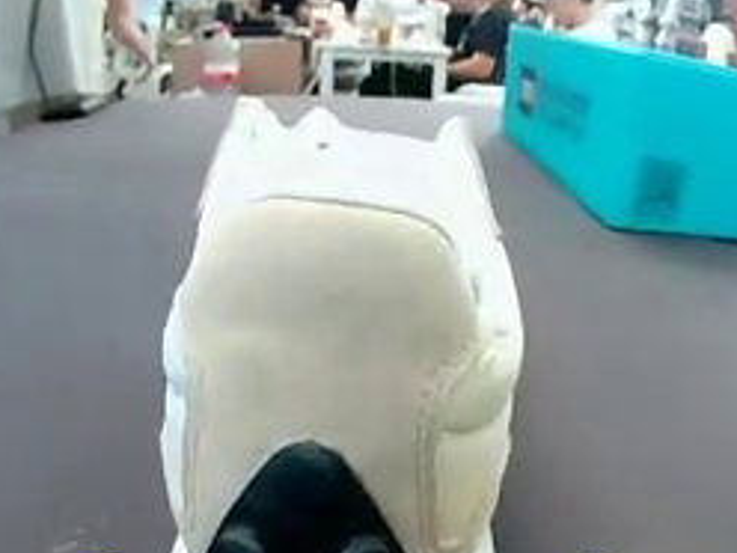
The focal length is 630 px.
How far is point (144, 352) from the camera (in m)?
0.278
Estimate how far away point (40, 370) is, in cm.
25.9
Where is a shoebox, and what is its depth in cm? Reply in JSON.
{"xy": [682, 147], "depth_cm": 42.0}
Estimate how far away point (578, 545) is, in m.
0.188
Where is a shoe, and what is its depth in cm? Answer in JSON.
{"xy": [346, 340], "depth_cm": 10.0}
